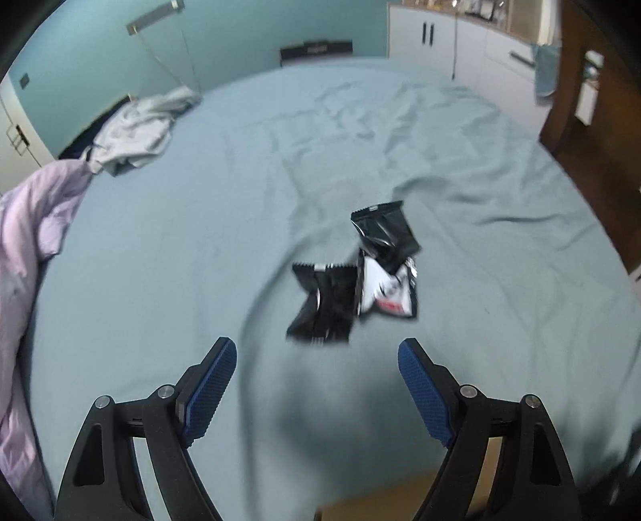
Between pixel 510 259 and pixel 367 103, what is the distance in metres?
0.360

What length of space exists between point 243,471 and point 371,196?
0.974 ft

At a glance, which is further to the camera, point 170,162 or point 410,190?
point 170,162

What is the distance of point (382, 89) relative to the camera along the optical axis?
40.8 cm

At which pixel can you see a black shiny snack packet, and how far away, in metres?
(327, 305), 0.189 metres

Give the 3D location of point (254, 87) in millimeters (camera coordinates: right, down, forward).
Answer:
(-156, -458, 468)

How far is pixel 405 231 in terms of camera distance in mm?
215

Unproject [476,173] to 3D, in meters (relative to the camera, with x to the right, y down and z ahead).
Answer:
(0.218, -0.139, 0.272)

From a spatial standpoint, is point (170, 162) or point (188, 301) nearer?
point (188, 301)

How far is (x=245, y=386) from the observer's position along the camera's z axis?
18.2 centimetres

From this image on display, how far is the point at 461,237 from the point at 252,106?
0.456 metres

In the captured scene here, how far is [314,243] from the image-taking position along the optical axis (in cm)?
23.8

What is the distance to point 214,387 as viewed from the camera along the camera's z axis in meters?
0.086

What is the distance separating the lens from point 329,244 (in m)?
0.236

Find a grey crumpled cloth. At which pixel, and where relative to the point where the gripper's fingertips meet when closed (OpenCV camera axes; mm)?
[136,132], offset (-390, -339, 226)

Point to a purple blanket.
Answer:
(28, 224)

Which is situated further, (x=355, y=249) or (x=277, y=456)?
(x=355, y=249)

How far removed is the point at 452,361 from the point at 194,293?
24.8 cm

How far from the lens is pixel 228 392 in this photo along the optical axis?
179mm

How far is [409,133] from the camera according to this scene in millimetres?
318
